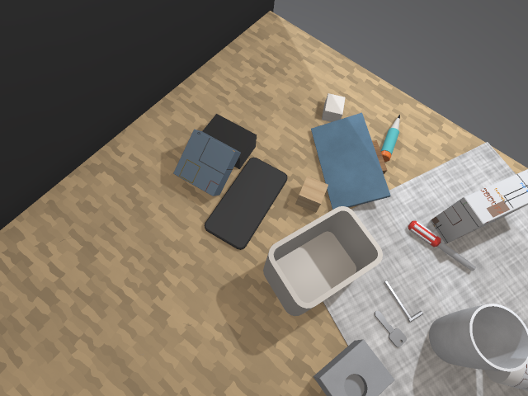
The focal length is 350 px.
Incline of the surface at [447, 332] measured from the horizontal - 88°
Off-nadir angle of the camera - 25°
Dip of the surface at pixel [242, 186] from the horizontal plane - 0°
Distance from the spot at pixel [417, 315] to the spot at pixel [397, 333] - 3.9 cm
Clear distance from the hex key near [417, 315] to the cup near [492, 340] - 1.7 cm
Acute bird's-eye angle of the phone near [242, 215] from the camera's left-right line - 60°
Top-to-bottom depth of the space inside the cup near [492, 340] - 8.9 cm
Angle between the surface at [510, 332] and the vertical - 1°
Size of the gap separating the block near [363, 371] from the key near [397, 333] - 3.9 cm
